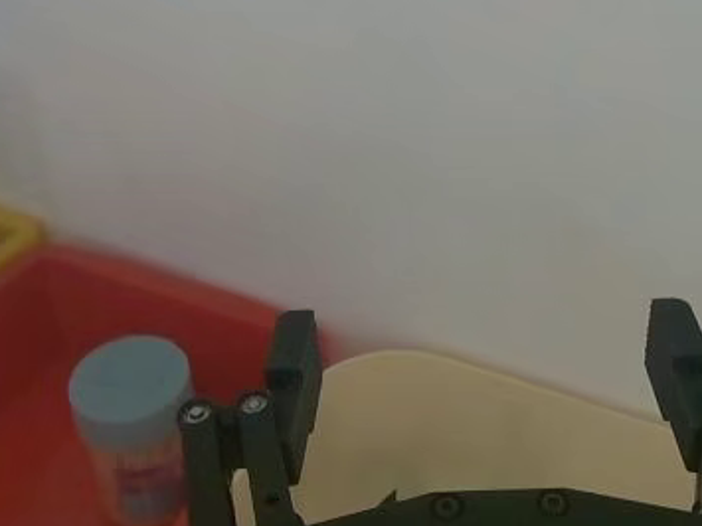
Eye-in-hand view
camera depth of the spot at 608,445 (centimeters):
34.8
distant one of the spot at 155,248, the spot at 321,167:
spot at 155,248
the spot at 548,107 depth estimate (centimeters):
28.6
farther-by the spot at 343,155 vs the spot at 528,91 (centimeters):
5.9
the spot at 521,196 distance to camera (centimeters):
31.5
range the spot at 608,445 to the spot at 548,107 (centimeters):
16.0
